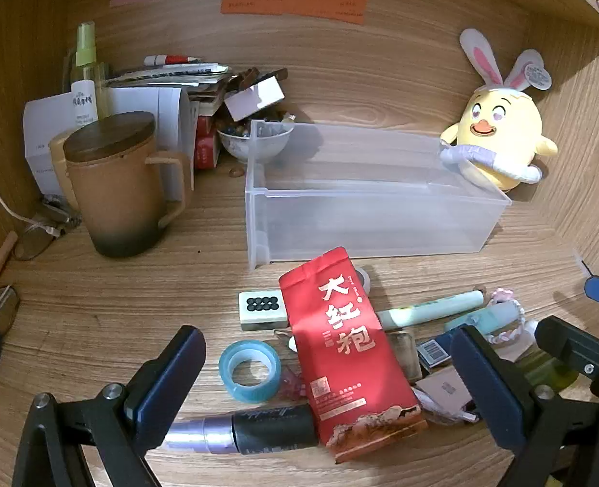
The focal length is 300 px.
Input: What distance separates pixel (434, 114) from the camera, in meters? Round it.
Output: Pixel (434, 114) sits about 0.45 meters away.
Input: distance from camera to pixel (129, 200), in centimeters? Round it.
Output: The depth is 22 centimeters.
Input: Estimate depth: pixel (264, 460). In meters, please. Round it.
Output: Around 0.14 meters.
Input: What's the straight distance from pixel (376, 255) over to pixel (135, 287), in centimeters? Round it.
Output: Around 22 centimeters.
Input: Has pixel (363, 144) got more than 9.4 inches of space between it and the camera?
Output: Yes
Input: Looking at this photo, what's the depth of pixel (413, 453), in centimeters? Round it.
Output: Roughly 14 centimeters from the viewpoint.
